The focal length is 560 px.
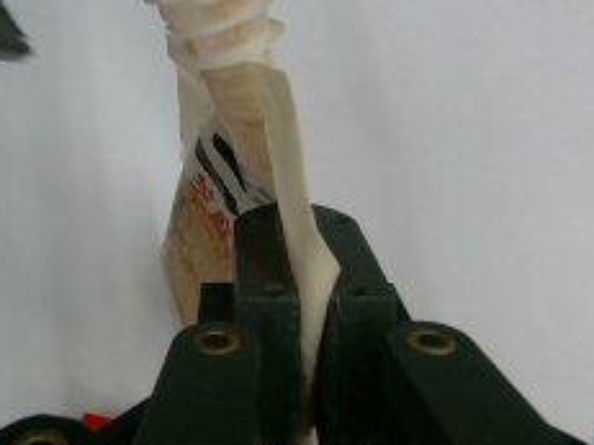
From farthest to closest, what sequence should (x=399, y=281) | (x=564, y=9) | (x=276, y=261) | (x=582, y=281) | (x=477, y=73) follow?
(x=564, y=9) → (x=477, y=73) → (x=582, y=281) → (x=399, y=281) → (x=276, y=261)

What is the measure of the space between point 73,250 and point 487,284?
0.691 feet

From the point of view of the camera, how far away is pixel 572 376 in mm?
305

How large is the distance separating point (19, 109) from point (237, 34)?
0.683 feet

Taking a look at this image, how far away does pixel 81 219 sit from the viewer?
0.25 m

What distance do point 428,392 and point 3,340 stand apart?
0.21 m

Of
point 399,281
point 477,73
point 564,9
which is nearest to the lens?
point 399,281

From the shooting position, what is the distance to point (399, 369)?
0.219ft

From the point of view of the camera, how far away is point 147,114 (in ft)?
0.90

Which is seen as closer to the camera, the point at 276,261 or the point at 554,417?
the point at 276,261

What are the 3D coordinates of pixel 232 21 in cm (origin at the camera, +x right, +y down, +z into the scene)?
(-1.0, -3.1, 8.6)

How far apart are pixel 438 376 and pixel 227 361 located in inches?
0.94

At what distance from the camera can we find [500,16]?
1.202 ft

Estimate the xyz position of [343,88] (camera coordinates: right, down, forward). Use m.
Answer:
(0.025, -0.074, 0.314)

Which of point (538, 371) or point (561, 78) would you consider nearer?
point (538, 371)

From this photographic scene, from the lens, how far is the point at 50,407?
0.22 m

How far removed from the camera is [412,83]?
33.0cm

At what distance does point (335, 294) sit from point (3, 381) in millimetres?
196

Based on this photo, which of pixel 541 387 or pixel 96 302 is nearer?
pixel 96 302

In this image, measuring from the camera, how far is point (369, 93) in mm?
318

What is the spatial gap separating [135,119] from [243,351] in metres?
0.23

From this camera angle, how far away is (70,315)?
0.24 m

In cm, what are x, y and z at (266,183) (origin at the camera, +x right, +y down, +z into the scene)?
(-0.6, -0.7, 10.4)
